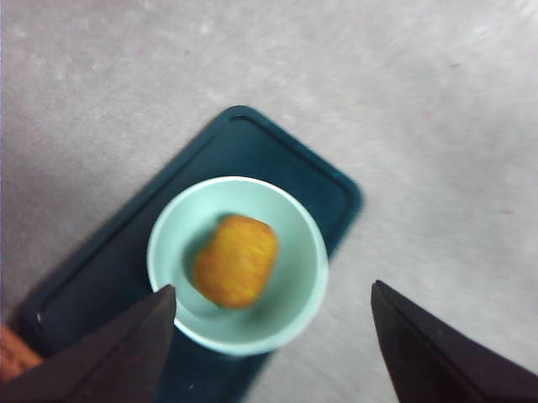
Input: tcp to the bowl @ 307,290 along the approach axis, how far
(Unit: centimetres)
Output: 13.1 centimetres ahead.
Input: Does the extended centerline of the gripper come within 5 centimetres of the bowl @ 307,290? (yes/no)
Output: no
Input: Please say distance from gripper finger tip until the fruit @ 236,261. (Unit: centimetres)
Output: Roughly 15.4 centimetres.
